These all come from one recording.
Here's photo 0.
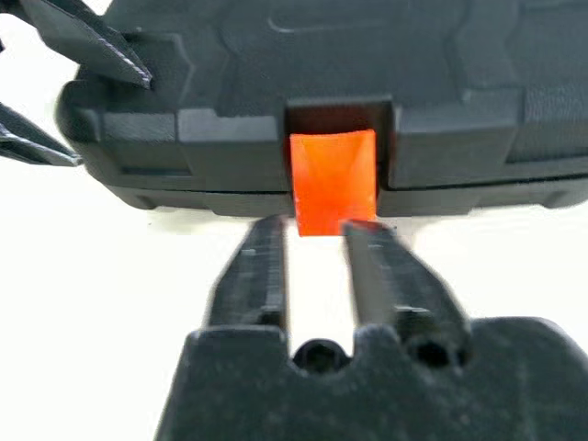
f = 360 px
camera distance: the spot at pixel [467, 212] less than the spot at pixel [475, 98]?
no
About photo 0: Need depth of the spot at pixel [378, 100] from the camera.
roughly 12.1 cm
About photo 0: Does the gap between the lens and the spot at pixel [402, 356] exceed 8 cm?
no
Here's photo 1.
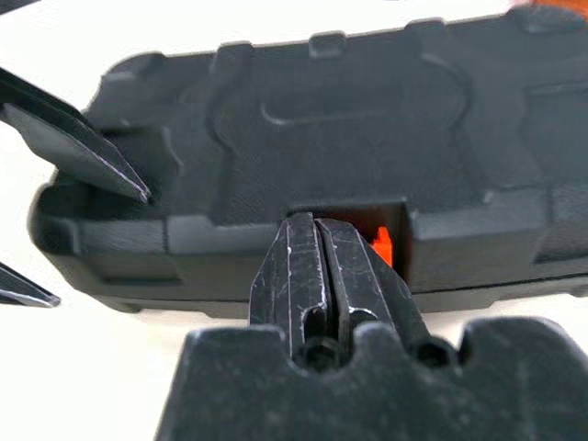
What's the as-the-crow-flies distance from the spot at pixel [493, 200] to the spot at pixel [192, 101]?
roughly 12.5 cm
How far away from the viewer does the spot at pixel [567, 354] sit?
roughly 4.8 cm
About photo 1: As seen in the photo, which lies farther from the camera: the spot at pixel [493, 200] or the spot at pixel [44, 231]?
the spot at pixel [44, 231]
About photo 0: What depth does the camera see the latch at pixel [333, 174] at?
roughly 12.8 cm
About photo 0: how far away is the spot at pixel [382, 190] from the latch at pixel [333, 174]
roughly 2.4 cm
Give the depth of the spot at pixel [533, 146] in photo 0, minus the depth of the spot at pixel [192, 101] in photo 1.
-3.7 cm
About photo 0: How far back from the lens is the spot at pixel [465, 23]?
roughly 13.6 cm
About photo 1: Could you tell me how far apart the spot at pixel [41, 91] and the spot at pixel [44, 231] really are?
roughly 5.0 cm
